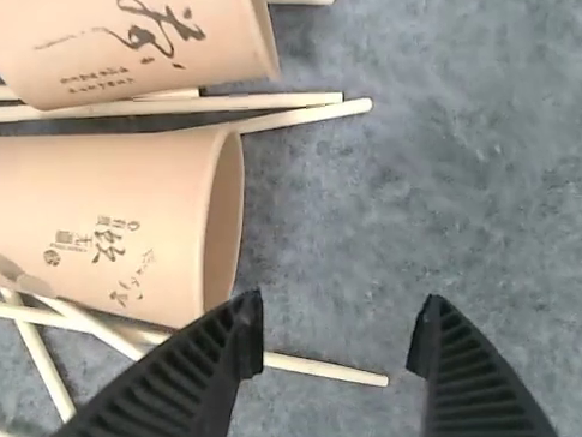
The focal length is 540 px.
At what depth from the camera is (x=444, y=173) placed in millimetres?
229

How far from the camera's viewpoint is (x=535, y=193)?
230mm

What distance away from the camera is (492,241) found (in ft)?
0.753

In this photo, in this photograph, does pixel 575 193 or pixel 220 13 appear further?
pixel 575 193

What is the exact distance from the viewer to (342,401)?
0.748 feet

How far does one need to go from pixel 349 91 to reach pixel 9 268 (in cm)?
14.6

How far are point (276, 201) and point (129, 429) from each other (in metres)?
0.148

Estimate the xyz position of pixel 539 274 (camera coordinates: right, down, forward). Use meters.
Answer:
(0.104, 0.023, 0.230)

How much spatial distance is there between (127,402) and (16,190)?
0.108 m

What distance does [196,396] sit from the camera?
97 mm

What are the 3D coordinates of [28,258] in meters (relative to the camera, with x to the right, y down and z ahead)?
(-0.084, 0.013, 0.173)

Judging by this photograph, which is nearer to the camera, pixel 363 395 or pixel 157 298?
pixel 157 298

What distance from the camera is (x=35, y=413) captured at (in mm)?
226

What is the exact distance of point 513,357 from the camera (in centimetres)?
23.0

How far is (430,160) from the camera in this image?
229 millimetres

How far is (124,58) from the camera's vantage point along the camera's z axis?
0.173m

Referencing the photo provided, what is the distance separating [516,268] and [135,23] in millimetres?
175

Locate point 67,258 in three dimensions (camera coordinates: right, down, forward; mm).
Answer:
(-70, 13, 169)

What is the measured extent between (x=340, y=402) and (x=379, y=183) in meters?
0.094

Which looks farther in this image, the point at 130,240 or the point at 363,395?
the point at 363,395

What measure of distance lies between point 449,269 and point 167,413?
0.537 feet
